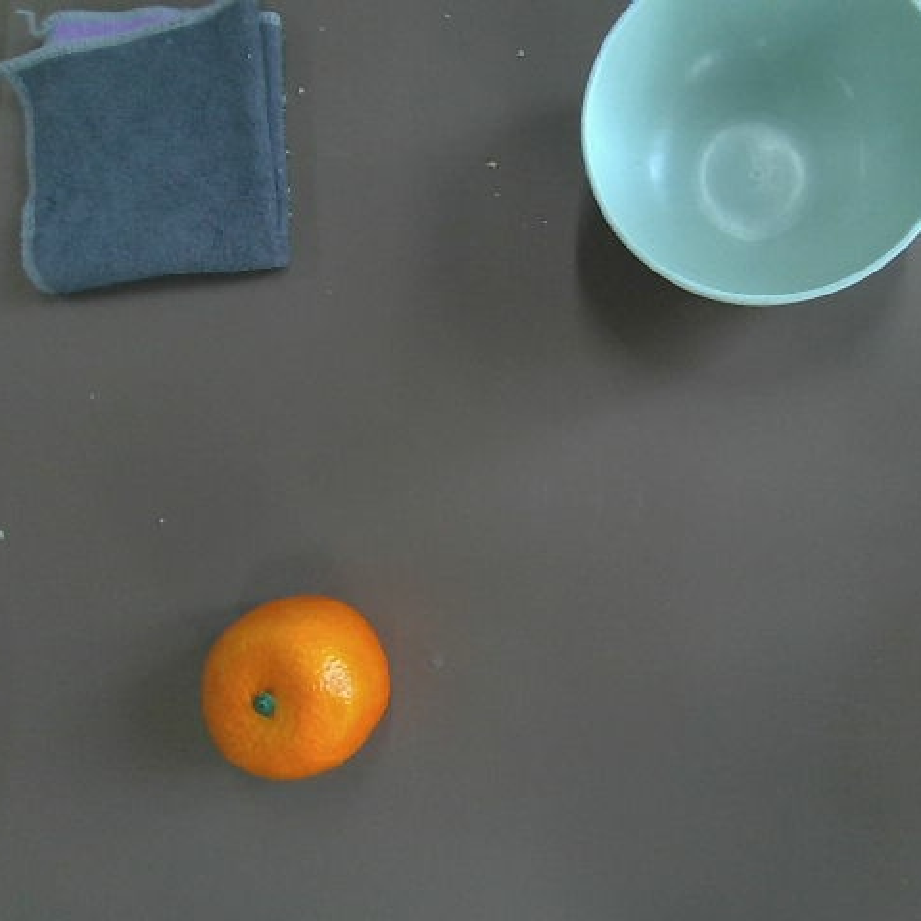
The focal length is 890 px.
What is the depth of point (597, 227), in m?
0.383
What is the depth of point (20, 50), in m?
0.428
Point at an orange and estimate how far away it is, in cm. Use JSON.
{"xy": [296, 684], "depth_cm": 33.6}
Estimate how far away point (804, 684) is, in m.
0.361
